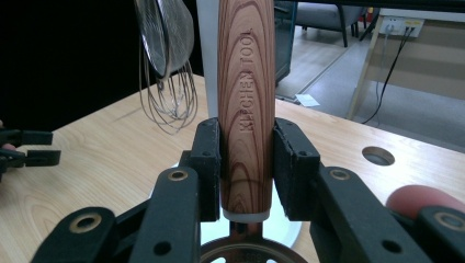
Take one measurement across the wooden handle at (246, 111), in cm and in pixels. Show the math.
Physical size ~ 2.2 cm
Endpoints: (218, 111), (273, 111)
Size in the image = 273 - 218 = 55 px
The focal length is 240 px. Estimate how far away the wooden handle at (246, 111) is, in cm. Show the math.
Depth = focal length * physical size / size in the image = 240 * 2.2 / 55 = 9.6 cm
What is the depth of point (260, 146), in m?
0.093
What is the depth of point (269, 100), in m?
0.095
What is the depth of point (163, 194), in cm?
6.3
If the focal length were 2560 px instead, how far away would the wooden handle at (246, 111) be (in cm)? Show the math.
Depth = focal length * physical size / size in the image = 2560 * 2.2 / 55 = 102.4 cm
